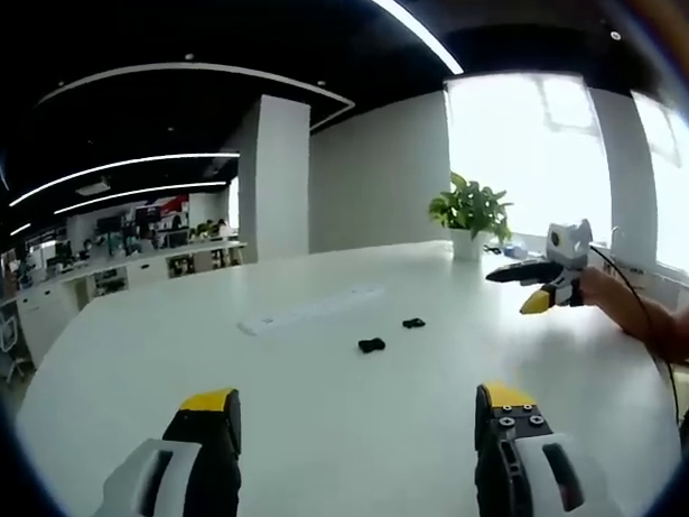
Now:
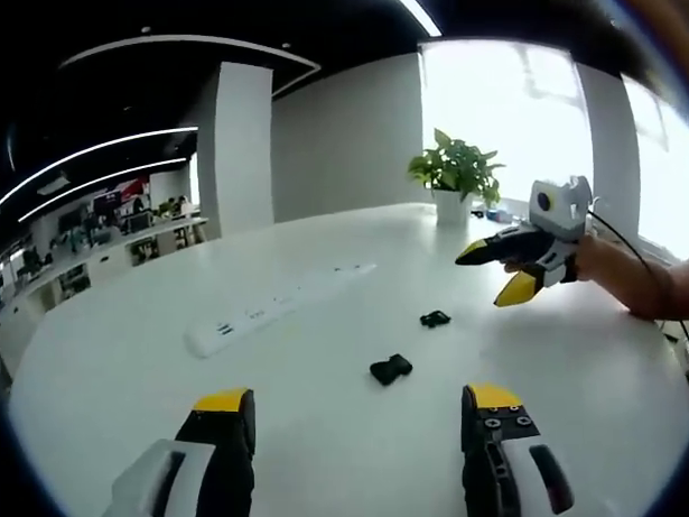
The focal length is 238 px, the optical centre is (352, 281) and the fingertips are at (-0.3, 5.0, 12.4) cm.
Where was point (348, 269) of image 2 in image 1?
[364, 292]
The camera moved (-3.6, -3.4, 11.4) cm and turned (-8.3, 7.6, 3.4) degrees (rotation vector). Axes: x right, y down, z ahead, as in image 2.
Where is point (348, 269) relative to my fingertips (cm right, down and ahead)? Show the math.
Match in image 1: (364, 292)
Lens distortion: small
Without the rotation = (364, 292) rotated by (8.3, -7.6, -3.4) degrees = (332, 258)
Shift in x = 332 - 348 = -16 px
Pixels from centre = 332 - 352 = -20 px
Depth = (focal length * move right - pixels from centre * move ahead) / shift = (238 * (-3.6) - (-20) * 11.4) / (-16) = (-856.8 - (-228)) / (-16) = -628.8 / (-16) = 39.3 cm
Right of the camera = (x - centre x) * depth / focal length = (348 - 352) * 39.3 / 238 = -0.7 cm
Down from the camera = (y - centre y) * depth / focal length = (269 - 281) * 39.3 / 238 = -2.0 cm
From the fingertips = (right, down, depth) - fingertips = (-0.7, -2.0, 39.3) - (-0.3, 5.0, 12.4) = (-0.4, -7.0, 26.9) cm
Would the fingertips close on that exact spot? no
